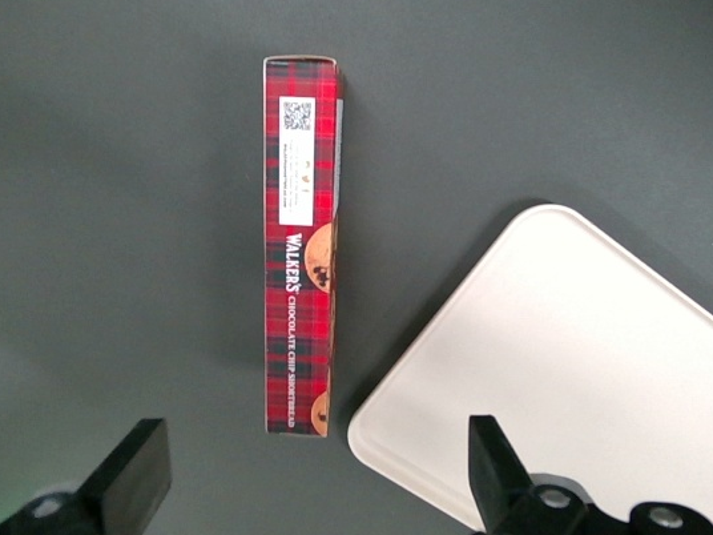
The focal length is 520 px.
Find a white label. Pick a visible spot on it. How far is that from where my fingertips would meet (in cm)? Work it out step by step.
Where the fingertips would meet: at (314, 418), depth: about 16.3 cm
White label: at (298, 163), depth: about 29.3 cm
Ahead = object depth - fingertip depth = 29.3 - 16.3 = 13.0 cm
Right of the fingertips: about -1.8 cm
Down from the fingertips: about -10.4 cm
Total distance = sqrt(ahead^2 + right^2 + down^2) = sqrt(13.0^2 + (-1.8)^2 + (-10.4)^2) = 16.7 cm
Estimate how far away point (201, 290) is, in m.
0.403
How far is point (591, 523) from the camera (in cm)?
10.0
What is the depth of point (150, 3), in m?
0.344
